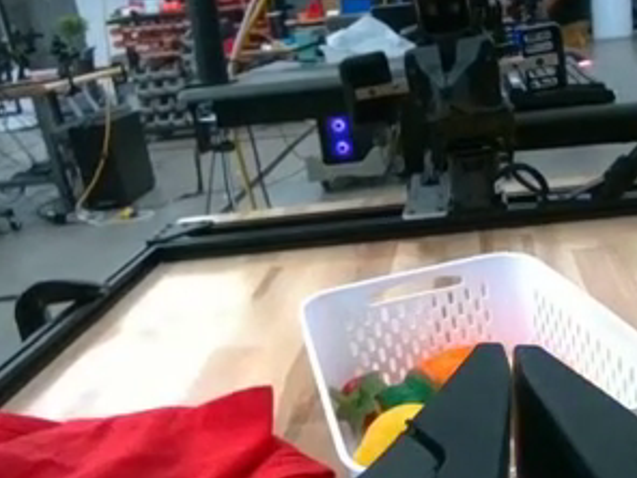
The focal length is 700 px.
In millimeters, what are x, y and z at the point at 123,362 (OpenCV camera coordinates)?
(-157, 103, 612)

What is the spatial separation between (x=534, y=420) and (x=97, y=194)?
3.97m

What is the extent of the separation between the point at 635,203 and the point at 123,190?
3411 millimetres

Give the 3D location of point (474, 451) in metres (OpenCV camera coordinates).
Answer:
(0.016, 0.021, 0.068)

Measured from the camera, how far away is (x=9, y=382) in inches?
23.53

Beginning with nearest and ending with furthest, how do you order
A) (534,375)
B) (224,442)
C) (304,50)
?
1. (534,375)
2. (224,442)
3. (304,50)

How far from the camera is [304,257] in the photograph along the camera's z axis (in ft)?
2.45

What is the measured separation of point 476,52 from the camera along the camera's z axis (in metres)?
0.58

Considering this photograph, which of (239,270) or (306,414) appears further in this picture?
(239,270)

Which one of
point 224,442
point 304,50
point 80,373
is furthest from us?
point 304,50

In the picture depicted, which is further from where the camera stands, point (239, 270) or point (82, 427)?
point (239, 270)

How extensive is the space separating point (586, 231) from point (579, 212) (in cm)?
2.6

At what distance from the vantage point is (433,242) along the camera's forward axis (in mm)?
728

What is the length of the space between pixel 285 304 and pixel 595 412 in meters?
0.58

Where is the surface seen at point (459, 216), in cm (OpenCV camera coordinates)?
(15.2, -2.4, 73.6)

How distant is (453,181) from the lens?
745mm

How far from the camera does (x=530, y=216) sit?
28.71 inches

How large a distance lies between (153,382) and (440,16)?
1.257 feet

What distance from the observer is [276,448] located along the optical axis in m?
0.43

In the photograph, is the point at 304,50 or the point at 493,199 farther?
the point at 304,50

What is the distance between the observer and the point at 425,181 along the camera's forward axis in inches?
32.02

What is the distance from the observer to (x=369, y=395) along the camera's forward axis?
17.10 inches
